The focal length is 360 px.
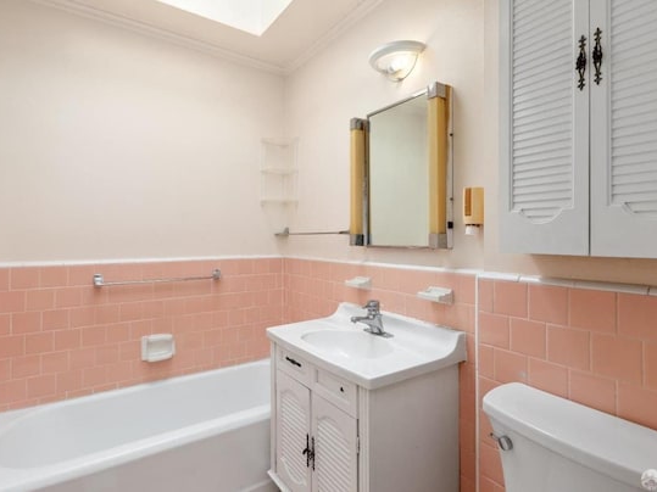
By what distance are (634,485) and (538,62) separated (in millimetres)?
1100

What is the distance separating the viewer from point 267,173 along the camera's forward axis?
2.73 meters

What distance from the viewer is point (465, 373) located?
145 centimetres

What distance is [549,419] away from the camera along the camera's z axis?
3.27 ft

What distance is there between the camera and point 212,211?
2.49m

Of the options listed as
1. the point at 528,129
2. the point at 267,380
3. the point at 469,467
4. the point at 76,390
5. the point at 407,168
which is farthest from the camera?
the point at 267,380

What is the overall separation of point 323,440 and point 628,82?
1.51 m

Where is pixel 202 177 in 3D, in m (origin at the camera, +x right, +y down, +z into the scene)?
(-0.85, -0.47, 2.46)

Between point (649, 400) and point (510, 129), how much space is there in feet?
2.80

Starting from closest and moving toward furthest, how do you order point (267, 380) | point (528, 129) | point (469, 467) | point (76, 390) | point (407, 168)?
point (528, 129) < point (469, 467) < point (407, 168) < point (76, 390) < point (267, 380)

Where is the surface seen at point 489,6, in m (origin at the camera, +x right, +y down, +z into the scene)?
(0.62, -0.93, 1.37)

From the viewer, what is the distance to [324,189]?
236cm

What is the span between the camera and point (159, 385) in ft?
7.48

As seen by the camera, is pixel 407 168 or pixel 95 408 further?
pixel 95 408

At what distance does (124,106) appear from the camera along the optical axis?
7.21 feet

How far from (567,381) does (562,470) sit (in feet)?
0.99

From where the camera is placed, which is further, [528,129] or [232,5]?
[232,5]

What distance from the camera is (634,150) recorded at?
0.85 metres

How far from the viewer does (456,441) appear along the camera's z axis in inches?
57.1

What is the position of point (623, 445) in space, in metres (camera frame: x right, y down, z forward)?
(0.73, 0.49, 0.87)

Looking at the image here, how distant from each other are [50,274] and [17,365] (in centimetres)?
49

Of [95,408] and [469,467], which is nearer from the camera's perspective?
[469,467]

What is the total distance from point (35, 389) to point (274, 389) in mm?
1319
